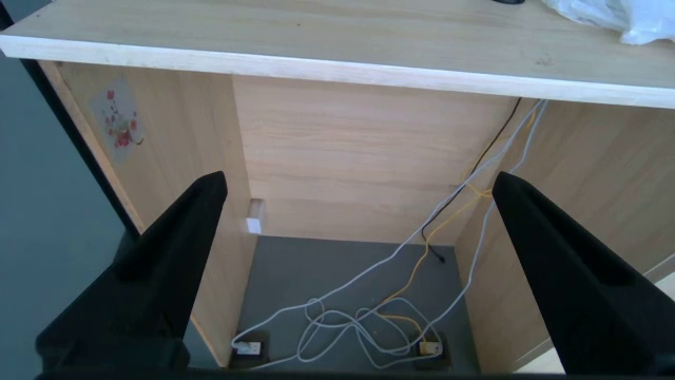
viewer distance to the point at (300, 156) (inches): 42
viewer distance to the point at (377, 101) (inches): 37
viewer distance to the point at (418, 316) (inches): 49
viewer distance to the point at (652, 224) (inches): 24
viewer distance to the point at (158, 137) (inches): 21
